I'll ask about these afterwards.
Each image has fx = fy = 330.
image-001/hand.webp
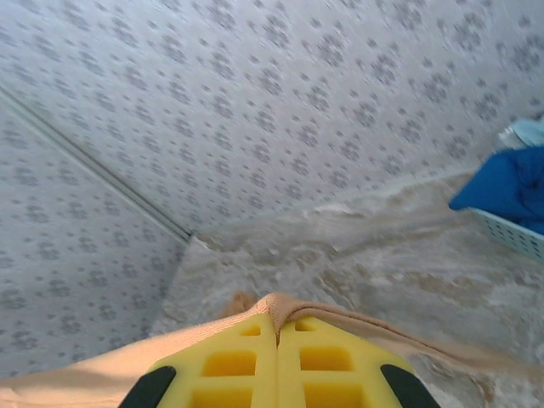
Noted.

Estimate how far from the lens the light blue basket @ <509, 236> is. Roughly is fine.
~431 mm
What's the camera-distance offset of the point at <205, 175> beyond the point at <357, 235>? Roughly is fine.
~172 mm
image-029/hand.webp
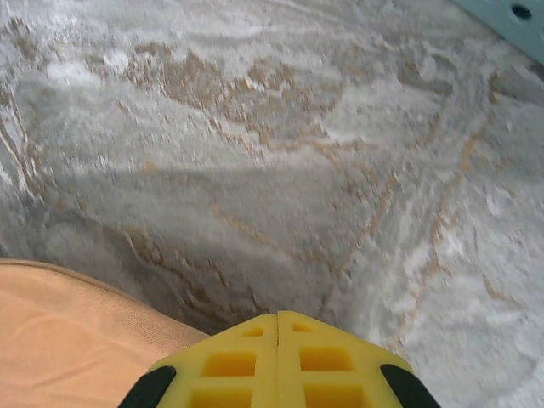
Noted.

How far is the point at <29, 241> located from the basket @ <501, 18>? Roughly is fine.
~272 mm
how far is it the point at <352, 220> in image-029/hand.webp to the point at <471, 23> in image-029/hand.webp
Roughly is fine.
~105 mm
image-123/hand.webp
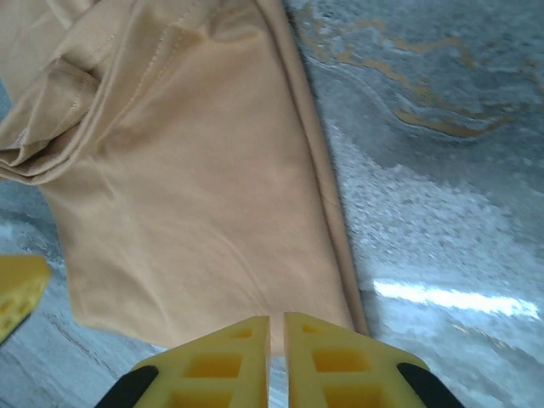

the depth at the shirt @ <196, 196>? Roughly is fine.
~160 mm
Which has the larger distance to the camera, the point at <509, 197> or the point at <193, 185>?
The point at <193, 185>
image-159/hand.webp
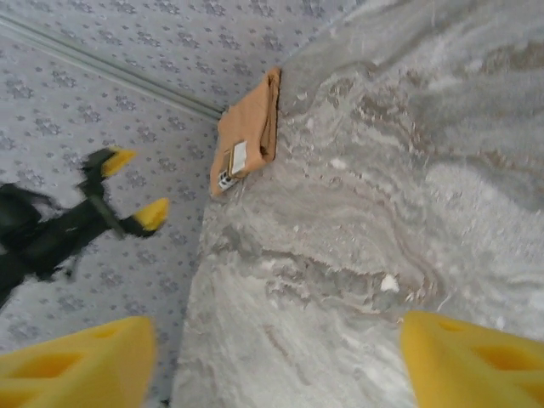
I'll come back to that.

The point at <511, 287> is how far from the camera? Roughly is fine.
~254 mm
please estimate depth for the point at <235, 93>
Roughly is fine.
~829 mm
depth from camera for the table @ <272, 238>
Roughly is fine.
~535 mm
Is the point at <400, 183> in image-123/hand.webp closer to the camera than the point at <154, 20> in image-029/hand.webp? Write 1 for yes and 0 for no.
1
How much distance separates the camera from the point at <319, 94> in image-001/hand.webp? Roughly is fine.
~564 mm
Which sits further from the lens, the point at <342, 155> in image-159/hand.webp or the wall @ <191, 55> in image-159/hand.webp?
The wall @ <191, 55> in image-159/hand.webp
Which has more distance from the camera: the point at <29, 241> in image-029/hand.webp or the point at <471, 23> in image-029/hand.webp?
The point at <29, 241> in image-029/hand.webp
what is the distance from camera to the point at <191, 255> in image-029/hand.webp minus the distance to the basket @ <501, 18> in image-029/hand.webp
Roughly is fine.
~43 mm
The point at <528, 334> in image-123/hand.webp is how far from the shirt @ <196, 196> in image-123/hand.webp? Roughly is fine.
~144 mm
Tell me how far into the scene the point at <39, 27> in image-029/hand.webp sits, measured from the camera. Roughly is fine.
~200 mm
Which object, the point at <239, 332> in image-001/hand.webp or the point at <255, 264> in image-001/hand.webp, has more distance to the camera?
The point at <255, 264> in image-001/hand.webp
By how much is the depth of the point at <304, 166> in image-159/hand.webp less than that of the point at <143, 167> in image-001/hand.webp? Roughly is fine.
326 mm
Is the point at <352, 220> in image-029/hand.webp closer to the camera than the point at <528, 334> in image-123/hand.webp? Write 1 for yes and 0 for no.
0
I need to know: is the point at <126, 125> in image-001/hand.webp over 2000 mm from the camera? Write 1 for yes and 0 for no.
0
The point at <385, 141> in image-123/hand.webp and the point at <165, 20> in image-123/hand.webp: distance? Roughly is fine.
~95 mm
